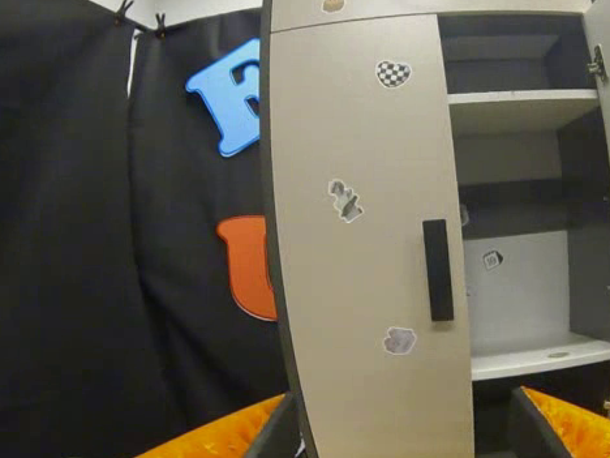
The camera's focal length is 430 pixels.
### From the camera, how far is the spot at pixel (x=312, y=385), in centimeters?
57.6 cm

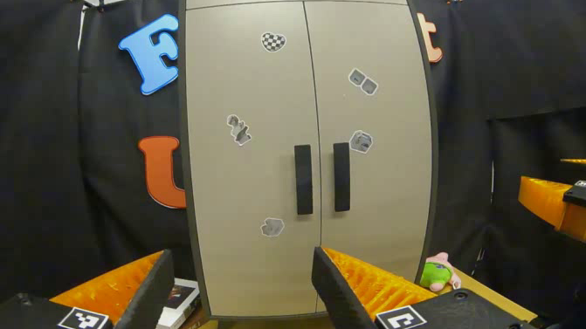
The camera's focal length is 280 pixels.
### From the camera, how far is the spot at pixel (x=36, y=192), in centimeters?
60.5 cm

